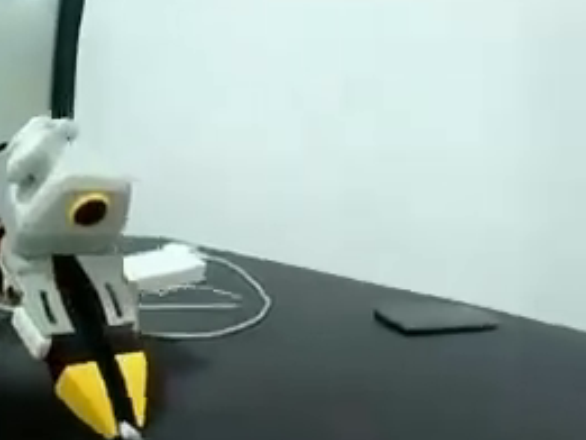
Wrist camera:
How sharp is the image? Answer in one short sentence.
The image is somewhat blurry and low in detail.
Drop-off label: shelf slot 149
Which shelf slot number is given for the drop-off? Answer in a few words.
Slot 149
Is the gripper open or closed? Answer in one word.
Closed
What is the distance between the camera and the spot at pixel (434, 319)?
55.6 cm or so.
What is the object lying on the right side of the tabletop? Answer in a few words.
A flat, dark rectangular object
